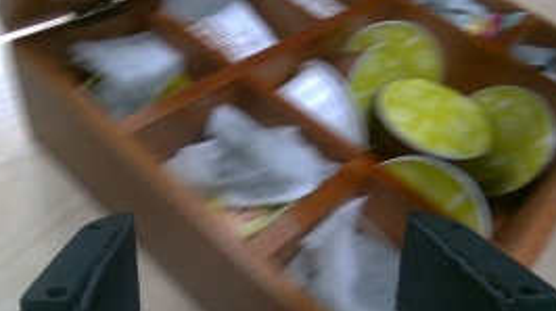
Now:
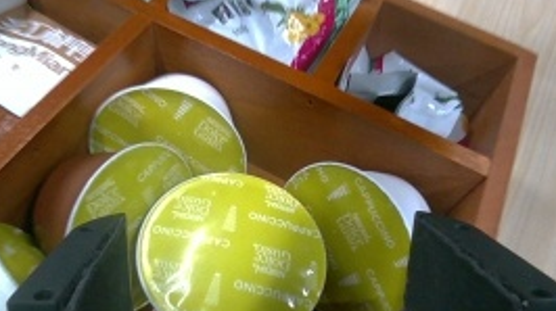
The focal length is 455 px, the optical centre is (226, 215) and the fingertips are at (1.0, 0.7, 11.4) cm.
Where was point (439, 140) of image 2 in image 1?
out of view
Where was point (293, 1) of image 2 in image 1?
[477, 10]
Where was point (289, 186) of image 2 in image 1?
[470, 97]
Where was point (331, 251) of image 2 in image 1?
[494, 134]
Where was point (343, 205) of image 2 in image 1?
[504, 111]
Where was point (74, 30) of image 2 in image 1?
out of view
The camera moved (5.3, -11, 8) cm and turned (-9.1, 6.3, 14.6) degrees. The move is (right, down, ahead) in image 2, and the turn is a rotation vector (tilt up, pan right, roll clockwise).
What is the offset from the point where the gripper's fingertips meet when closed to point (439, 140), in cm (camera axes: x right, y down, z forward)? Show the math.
Same point in image 1: out of view, so can't triangulate
Estimated depth ≈ 14.1 cm
Right of the camera = (x - centre x) * depth / focal length = (439 - 226) * 14.1 / 455 = 6.6 cm
Down from the camera = (y - centre y) * depth / focal length = (140 - 215) * 14.1 / 455 = -2.3 cm
From the fingertips = (right, down, depth) - fingertips = (6.6, -2.3, 14.1) - (1.0, 0.7, 11.4) = (5.6, -3.0, 2.7) cm
If I closed now, would that point be between the fingertips? no
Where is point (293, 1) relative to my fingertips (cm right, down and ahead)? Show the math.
Same point in image 1: (477, 10)
Lens distortion: small
Without the rotation = (477, 10) rotated by (9.1, -6.3, -14.6) degrees = (366, -126)
Disparity in y = -126 - 1 = -127 px
Pixels from centre = -126 - 215 = -341 px
Depth = (focal length * move down - pixels from centre * move ahead) / disparity = (455 * (-11) - (-341) * 8) / (-127) = (-5005 - (-2728)) / (-127) = -2277 / (-127) = 17.9 cm
Right of the camera = (x - centre x) * depth / focal length = (293 - 226) * 17.9 / 455 = 2.6 cm
Down from the camera = (y - centre y) * depth / focal length = (1 - 215) * 17.9 / 455 = -8.4 cm
From the fingertips = (right, down, depth) - fingertips = (2.6, -8.4, 17.9) - (1.0, 0.7, 11.4) = (1.6, -9.1, 6.5) cm
If I closed now, would that point be between the fingertips? no
